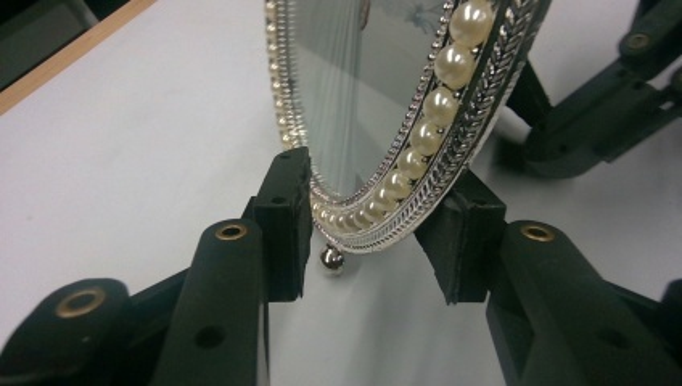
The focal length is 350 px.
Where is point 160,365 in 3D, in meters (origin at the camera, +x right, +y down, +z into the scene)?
(-0.025, 0.024, 0.048)

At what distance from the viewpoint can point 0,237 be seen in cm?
19.3

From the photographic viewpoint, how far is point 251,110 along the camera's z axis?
8.77 inches

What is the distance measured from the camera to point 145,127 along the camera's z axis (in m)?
0.23

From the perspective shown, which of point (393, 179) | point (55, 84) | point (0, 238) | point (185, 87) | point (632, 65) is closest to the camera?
point (393, 179)

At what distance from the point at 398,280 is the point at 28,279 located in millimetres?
182

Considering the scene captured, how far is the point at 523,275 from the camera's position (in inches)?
2.61

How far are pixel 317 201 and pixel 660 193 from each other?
13.8 centimetres

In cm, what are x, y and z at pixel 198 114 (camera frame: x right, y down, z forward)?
(-9.4, -5.2, 23.0)

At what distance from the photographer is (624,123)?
11.5cm

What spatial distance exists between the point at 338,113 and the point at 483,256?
82mm

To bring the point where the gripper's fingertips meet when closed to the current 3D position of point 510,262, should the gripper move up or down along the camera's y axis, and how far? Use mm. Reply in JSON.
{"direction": "down", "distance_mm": 19}

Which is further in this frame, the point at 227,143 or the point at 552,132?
the point at 227,143

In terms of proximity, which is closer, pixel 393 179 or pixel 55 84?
pixel 393 179

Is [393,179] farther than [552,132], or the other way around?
[552,132]

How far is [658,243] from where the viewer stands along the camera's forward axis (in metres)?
0.13

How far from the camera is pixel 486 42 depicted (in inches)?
2.43

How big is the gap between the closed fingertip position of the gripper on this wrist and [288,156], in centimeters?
2.2

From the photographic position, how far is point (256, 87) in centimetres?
23.7

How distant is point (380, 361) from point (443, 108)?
9.2 centimetres

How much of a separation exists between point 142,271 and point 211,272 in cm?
12.2

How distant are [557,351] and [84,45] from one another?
48.0cm

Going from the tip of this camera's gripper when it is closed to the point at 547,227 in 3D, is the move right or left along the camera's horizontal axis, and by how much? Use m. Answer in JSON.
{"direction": "right", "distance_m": 0.041}

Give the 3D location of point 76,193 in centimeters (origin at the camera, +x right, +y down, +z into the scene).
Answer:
(-15.6, 0.0, 20.4)

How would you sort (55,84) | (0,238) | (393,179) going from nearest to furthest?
(393,179) < (0,238) < (55,84)

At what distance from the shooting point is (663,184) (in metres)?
0.14

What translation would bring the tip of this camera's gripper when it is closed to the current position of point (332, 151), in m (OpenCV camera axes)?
(-0.008, -0.012, 0.035)
